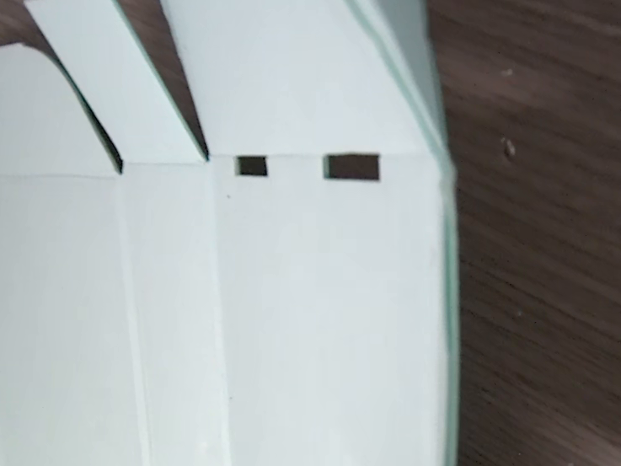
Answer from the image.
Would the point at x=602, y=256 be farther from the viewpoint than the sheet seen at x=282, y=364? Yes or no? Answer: No
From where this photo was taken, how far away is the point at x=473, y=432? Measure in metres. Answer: Roughly 0.132 m
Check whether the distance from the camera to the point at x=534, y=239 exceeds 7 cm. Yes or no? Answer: Yes
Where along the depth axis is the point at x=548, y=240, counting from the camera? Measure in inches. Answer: Roughly 4.7 in
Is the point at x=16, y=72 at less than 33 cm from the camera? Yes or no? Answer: Yes
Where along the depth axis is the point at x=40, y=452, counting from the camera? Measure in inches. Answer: Roughly 9.7 in
